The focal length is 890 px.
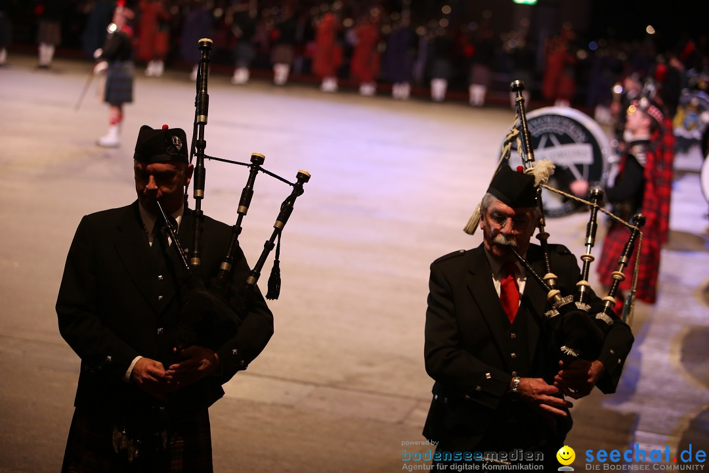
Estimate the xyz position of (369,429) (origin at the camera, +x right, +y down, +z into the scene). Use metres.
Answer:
(0.07, 0.96, 4.46)

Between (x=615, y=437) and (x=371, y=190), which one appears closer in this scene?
(x=615, y=437)

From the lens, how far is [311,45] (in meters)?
21.5

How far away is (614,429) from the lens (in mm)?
4734

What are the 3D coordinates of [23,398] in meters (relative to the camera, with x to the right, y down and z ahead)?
(-1.65, 0.81, 4.45)

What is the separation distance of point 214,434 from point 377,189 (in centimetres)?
595

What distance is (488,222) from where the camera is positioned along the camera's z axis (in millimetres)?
2822

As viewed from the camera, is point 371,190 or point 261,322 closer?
point 261,322

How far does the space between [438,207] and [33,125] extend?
18.6 ft

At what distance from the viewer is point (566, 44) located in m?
20.5

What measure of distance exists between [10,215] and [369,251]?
3.08 meters

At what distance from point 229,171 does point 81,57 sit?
42.1 feet

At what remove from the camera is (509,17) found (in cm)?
2634

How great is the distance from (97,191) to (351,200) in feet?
8.43

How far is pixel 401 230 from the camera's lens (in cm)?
837

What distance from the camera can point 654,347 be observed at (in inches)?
239

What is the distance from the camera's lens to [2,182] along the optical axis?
28.4ft

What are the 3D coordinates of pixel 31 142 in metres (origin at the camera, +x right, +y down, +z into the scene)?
(-3.85, -1.12, 10.62)

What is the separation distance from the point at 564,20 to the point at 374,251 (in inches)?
793

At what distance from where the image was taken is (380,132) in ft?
47.0

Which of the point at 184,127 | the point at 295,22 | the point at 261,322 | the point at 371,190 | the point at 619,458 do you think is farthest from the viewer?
the point at 295,22

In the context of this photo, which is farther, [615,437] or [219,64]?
[219,64]

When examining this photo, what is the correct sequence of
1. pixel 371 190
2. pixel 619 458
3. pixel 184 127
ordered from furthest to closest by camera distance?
pixel 184 127 → pixel 371 190 → pixel 619 458
